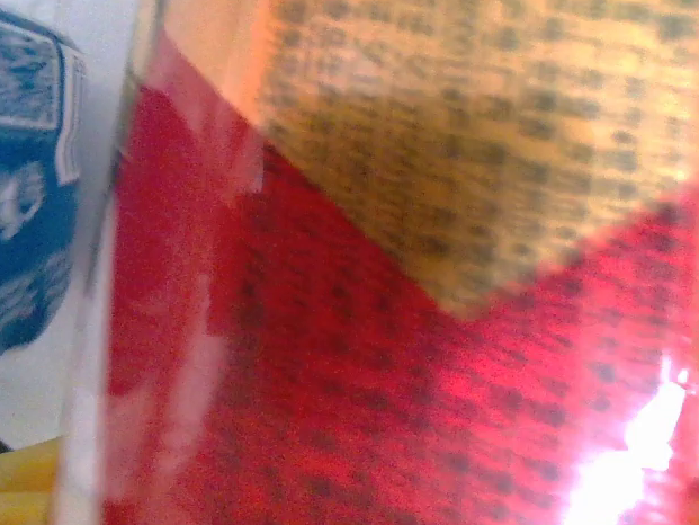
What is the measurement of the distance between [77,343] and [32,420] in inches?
0.78

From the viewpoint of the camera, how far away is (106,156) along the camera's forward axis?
0.092 m

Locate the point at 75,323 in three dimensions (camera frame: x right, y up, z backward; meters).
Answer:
(-0.058, -0.013, -0.094)

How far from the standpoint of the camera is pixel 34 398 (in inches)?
3.71

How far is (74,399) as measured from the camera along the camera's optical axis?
0.094 m

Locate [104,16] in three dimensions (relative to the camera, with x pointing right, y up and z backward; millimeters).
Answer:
(-50, 51, -91)

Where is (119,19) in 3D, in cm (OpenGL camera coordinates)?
(-4.7, 5.0, -9.1)

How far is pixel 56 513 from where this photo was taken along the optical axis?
56 millimetres

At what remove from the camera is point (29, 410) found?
94mm

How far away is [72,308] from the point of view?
0.306 ft

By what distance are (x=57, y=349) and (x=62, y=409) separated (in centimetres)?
1.3

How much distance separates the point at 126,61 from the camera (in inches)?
3.60

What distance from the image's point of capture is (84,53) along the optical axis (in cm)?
9.1

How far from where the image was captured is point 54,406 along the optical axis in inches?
3.71
